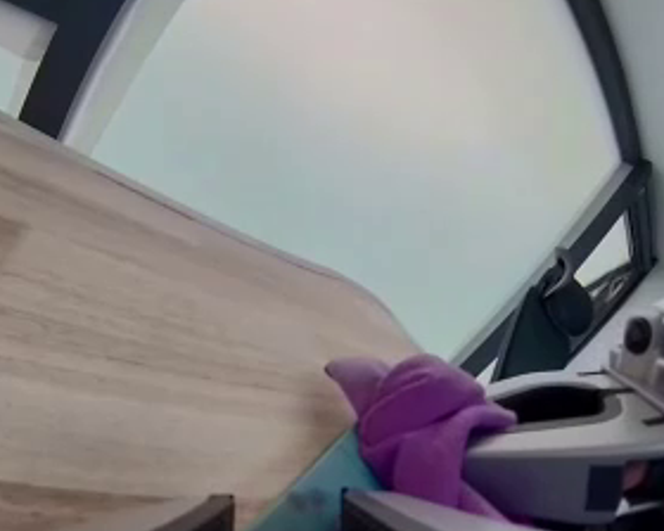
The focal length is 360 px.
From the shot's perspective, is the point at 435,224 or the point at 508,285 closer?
the point at 435,224

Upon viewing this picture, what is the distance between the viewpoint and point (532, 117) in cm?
100.5

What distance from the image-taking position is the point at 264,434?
0.160 metres

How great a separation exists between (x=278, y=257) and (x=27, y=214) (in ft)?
0.958

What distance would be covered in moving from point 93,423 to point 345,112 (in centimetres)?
81.2

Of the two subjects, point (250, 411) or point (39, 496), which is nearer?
point (39, 496)

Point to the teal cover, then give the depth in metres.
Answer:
(314, 525), 0.101 metres

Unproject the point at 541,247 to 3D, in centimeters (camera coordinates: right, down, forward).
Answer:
(81.7, -8.6, 133.4)

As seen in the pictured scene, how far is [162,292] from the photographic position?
8.06 inches

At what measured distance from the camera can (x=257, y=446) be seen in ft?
0.492

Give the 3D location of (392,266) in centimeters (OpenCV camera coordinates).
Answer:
(18.3, 0.2, 108.9)

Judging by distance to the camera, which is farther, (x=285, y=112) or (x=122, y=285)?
(x=285, y=112)

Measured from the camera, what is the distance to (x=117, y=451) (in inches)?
3.94

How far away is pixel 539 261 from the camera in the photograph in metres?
1.380

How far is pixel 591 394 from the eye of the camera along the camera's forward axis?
0.490ft

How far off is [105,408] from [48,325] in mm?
48

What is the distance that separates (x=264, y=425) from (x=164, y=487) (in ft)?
0.228

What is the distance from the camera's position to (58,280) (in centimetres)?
14.9
